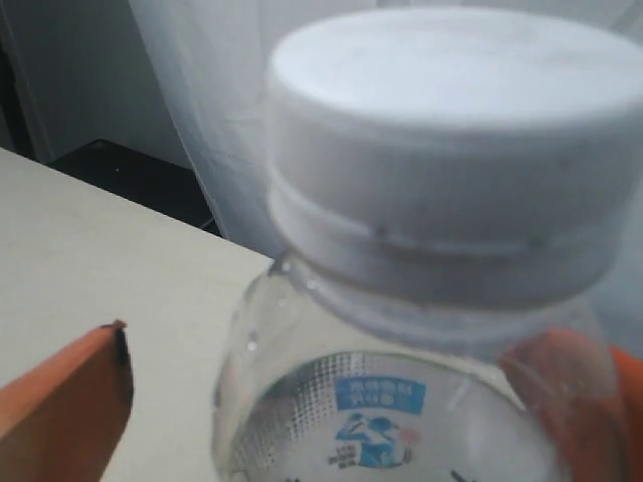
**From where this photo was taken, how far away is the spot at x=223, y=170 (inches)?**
19.5

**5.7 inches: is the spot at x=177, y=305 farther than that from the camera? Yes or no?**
Yes.

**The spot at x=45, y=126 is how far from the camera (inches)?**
45.7

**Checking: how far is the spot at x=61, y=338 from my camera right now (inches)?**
12.6

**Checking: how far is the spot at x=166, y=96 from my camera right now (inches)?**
20.6

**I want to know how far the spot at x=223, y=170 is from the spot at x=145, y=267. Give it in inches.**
5.8

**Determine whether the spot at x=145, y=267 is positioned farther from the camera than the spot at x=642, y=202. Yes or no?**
Yes.

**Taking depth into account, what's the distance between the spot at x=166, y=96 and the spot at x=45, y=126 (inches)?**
31.5

